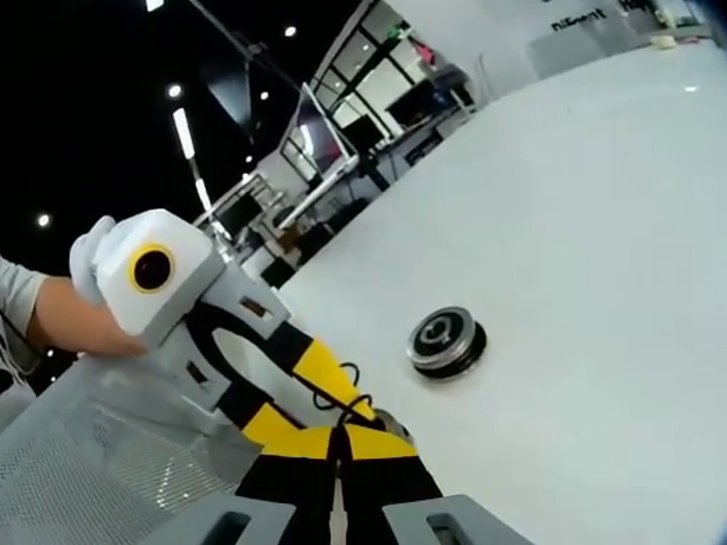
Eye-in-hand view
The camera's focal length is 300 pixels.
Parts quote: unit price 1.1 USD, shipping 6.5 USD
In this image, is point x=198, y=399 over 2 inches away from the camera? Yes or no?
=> yes
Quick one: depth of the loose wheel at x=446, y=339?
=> The distance between the camera and the loose wheel at x=446, y=339 comes out to 5.7 inches.
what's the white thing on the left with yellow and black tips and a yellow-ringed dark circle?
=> a handheld gripper
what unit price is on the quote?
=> 1.1 USD
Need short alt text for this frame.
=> Yellow-tipped grippers by a round part on a white table
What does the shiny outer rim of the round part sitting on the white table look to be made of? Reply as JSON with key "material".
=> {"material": "metal"}
